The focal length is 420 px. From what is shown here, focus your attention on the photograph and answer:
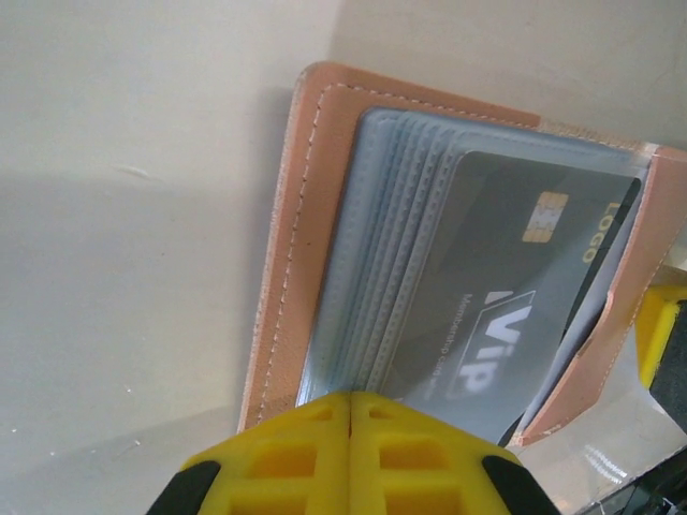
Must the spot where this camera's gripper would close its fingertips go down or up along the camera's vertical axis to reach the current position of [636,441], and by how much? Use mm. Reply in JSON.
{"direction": "down", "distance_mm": 76}

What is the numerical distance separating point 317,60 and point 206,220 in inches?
1.29

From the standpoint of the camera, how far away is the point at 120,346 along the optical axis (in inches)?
2.88

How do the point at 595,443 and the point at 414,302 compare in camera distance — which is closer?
the point at 414,302

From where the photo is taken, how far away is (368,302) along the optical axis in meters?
0.080

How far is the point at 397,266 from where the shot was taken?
0.079 metres

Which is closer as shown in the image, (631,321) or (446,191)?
(446,191)

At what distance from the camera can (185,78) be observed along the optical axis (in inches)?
2.45

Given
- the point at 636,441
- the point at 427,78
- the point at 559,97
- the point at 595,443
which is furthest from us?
the point at 636,441

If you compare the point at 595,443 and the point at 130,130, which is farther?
the point at 595,443

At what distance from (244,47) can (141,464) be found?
0.081 m

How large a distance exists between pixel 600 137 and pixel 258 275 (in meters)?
0.101

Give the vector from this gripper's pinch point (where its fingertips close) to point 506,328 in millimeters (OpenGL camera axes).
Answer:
(38, 17, -9)

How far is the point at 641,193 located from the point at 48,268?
0.442ft

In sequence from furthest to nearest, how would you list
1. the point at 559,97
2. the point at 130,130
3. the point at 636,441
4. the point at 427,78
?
the point at 636,441 → the point at 559,97 → the point at 427,78 → the point at 130,130

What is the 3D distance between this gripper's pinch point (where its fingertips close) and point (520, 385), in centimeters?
5.5

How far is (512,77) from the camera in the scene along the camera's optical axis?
0.093 metres

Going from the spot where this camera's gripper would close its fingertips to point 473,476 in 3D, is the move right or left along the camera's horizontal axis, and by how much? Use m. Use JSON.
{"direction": "right", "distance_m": 0.017}

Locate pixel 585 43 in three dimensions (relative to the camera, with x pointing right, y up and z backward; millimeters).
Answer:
(58, 51, -100)

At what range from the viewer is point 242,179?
72 millimetres

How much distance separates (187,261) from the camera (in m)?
0.073

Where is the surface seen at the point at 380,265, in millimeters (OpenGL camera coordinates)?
(7, -2, -77)

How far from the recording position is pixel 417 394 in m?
0.096

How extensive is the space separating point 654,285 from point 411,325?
0.121 meters

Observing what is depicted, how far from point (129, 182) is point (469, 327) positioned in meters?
0.074

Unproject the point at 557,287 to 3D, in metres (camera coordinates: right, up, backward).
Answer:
(0.055, -0.008, -0.107)

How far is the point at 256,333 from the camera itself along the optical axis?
3.21 inches
